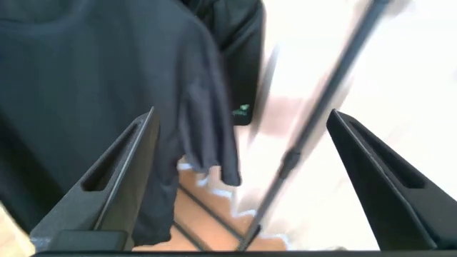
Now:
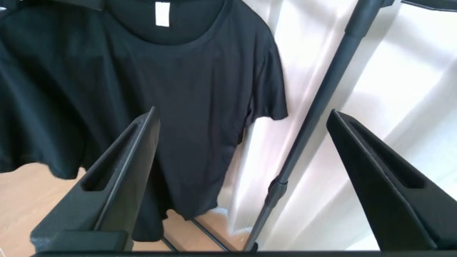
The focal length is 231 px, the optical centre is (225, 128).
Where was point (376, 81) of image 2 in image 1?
[390, 57]
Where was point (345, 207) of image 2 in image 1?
[350, 184]
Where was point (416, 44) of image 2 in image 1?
[432, 20]
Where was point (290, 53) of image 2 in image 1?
[306, 32]
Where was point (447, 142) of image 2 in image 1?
[454, 116]
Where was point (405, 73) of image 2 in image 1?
[418, 49]
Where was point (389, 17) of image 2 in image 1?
out of view
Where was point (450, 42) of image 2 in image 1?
out of view
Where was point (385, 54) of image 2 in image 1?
[400, 30]
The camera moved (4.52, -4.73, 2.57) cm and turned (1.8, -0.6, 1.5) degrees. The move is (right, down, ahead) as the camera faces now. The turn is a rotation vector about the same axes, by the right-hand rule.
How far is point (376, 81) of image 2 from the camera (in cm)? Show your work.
Same point in image 1: (390, 57)
Lens distortion: small
Without the rotation = (390, 57) rotated by (-1.8, 0.6, -1.5) degrees = (390, 60)
Disparity in y = 60 − 81 = -21 px
Pixels from centre = 60 − 128 = -68 px
Depth = (focal length × move down − pixels from centre × move ahead) / disparity = (231 × (-4.73) − (-68) × 2.57) / (-21) = (-1092.63 − (-174.76)) / (-21) = -917.87 / (-21) = 43.7 cm
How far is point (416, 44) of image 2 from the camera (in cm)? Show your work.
Same point in image 1: (432, 20)
Lens distortion: small
Without the rotation = (432, 20) rotated by (-1.8, 0.6, -1.5) degrees = (431, 22)
Disparity in y = 22 − 44 = -22 px
Pixels from centre = 22 − 128 = -106 px
Depth = (focal length × move down − pixels from centre × move ahead) / disparity = (231 × (-4.73) − (-106) × 2.57) / (-22) = (-1092.63 − (-272.42)) / (-22) = -820.21 / (-22) = 37.3 cm
